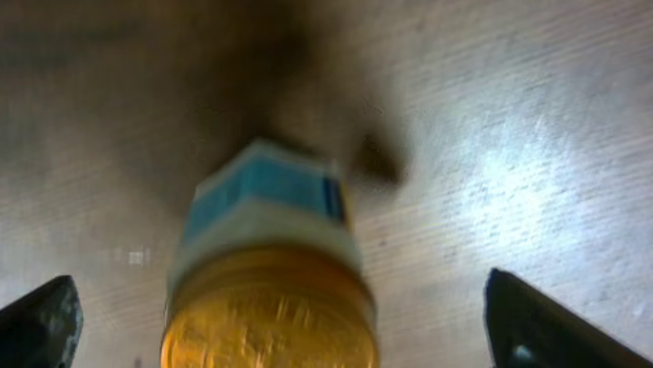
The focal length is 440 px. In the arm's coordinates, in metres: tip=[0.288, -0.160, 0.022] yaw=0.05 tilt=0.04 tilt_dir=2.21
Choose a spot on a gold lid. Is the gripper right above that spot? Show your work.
Gold lid: pixel (271, 309)
Spot straight below the gripper: (268, 220)
Offset right in the picture ≈ 0.002 m
Offset up in the picture ≈ 0.018 m (as if seen from straight overhead; perspective puts the point's pixel below the landing spot)
Picture right, in the arm's axes = (cos(yaw), sin(yaw)) = (cos(0.05), sin(0.05)) = (0.999, 0.050)
Picture up, in the arm's axes = (-sin(yaw), cos(yaw)) = (-0.050, 0.999)
Move = offset right × picture right + offset up × picture up = 0.002 × (0.999, 0.050) + 0.018 × (-0.050, 0.999) = (0.001, 0.018) m
Goal = tip + move = (0.288, -0.160) + (0.001, 0.018) = (0.289, -0.142) m
Length of the move = √(0.001² + 0.018²) = 0.018 m
Lined up (within 0.02 m)? 0.018 < 0.02, so yes
